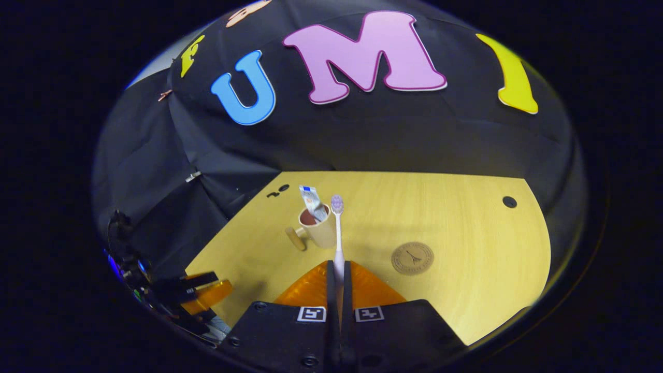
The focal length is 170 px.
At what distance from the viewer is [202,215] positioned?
2.737 feet

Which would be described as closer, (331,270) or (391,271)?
(331,270)

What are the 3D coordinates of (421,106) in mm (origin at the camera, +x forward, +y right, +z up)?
(330, 226, 244)

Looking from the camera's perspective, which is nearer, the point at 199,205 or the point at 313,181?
the point at 313,181

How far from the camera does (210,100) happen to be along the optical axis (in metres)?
0.485

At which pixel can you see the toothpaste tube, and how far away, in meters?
(312,201), 0.354 meters

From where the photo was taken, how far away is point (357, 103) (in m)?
0.395

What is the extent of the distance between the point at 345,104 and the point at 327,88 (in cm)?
7.4

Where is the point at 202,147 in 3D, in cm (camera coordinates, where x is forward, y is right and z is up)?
(74.1, -78.3, 29.9)

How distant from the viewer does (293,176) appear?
0.748m

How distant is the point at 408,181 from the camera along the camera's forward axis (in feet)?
1.668

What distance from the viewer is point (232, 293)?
0.311m

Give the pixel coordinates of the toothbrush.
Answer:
(337, 233)

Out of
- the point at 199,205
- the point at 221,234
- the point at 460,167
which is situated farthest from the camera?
the point at 199,205

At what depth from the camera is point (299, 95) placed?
42.1 cm

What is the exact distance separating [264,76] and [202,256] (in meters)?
0.753

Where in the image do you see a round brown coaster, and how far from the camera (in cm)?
(412, 258), 30.0 cm

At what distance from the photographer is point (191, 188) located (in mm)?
771

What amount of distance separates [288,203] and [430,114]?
558mm

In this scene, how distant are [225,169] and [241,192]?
19.8cm
